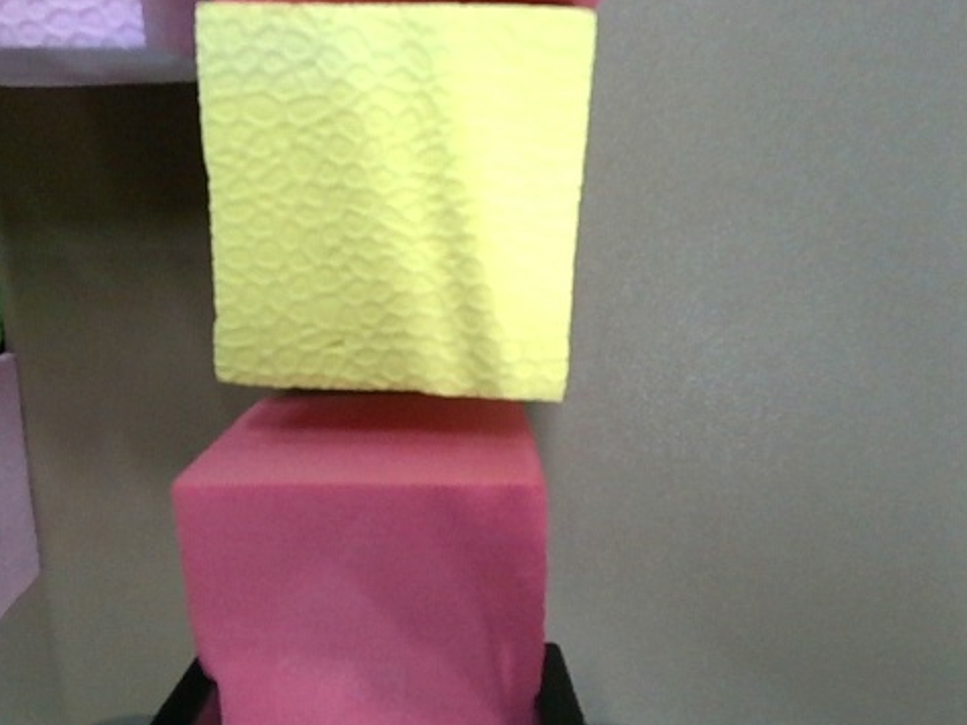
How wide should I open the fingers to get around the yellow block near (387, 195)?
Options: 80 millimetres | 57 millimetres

57 millimetres

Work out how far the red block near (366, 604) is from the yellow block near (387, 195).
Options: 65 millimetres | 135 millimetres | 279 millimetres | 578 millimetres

65 millimetres

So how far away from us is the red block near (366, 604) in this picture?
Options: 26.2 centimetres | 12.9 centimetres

12.9 centimetres

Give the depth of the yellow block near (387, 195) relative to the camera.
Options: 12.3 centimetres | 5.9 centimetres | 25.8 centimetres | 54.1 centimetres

12.3 centimetres

